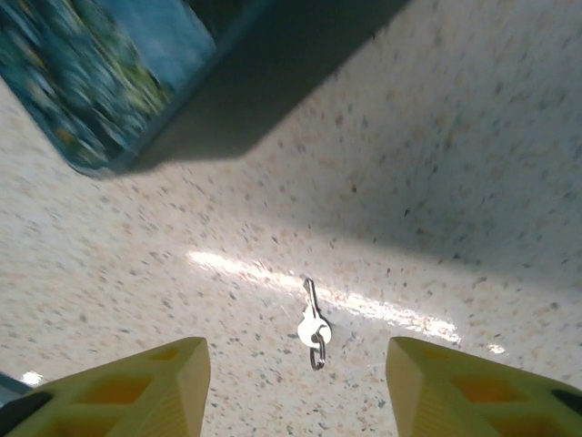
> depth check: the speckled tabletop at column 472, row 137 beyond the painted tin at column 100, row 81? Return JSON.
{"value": true}
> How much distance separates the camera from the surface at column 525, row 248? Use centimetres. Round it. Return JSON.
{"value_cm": 13}
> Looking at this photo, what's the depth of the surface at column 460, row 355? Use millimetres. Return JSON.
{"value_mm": 78}
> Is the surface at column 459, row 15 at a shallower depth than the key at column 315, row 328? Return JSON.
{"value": true}
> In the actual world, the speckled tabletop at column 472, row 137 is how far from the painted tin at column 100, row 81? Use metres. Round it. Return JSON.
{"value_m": 0.12}
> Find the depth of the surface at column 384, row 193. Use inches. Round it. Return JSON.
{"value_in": 5}
